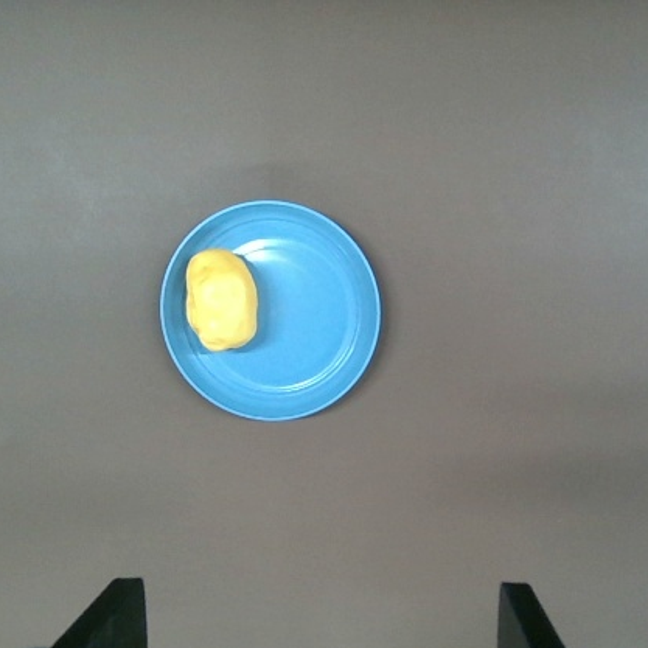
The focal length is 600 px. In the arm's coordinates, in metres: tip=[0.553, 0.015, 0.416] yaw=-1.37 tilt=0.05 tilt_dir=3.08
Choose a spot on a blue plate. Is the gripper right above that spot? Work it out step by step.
Blue plate: pixel (310, 350)
Where the gripper would land: (356, 372)
Error right in the image ≈ -0.043 m
Error up in the image ≈ 0.019 m
Image right, in the arm's axes = (cos(yaw), sin(yaw)) = (cos(-1.37), sin(-1.37)) = (0.199, -0.980)
Image up, in the arm's axes = (-sin(yaw), cos(yaw)) = (0.980, 0.199)
Move = error right · image right + error up · image up = -0.043 · (0.199, -0.980) + 0.019 · (0.980, 0.199) = (0.010, 0.046) m
Goal = tip + move = (0.553, 0.015) + (0.010, 0.046) = (0.563, 0.061) m
Distance to move = √(0.010² + 0.046²) = 0.047 m
Lined up (within 0.02 m)? 0.047 ≥ 0.02, so no
